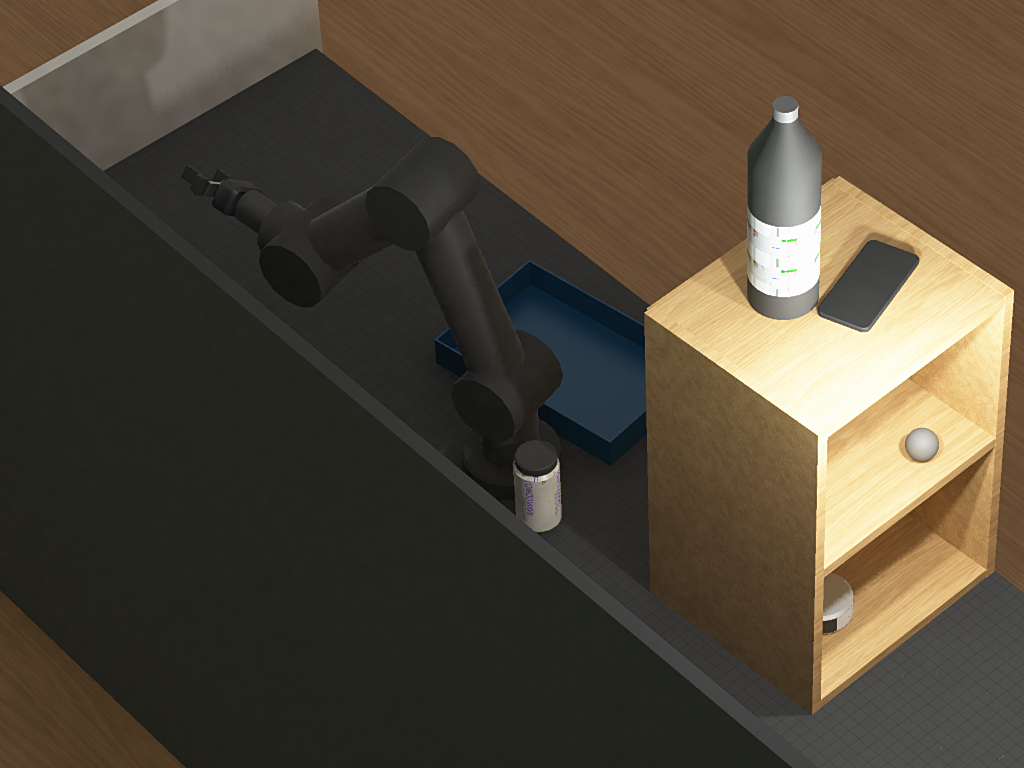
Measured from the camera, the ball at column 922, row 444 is sixteen feet away.
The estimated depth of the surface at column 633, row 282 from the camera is twenty-two feet.
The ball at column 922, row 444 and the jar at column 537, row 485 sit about two feet from each other.
